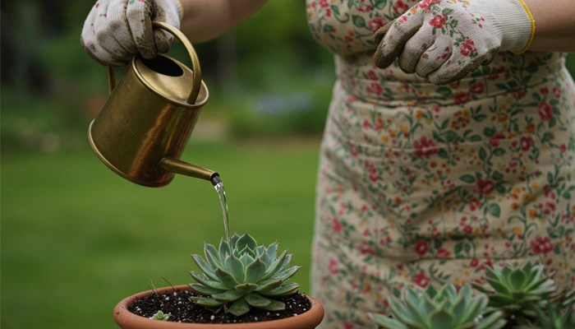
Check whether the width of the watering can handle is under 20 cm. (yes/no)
Yes
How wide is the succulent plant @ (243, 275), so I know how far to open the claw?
About 12 cm
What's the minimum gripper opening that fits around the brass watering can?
About 17 cm
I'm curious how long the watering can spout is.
About 8 cm
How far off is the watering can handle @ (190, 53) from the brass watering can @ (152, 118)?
About 10 cm
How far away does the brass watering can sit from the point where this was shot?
About 140 cm
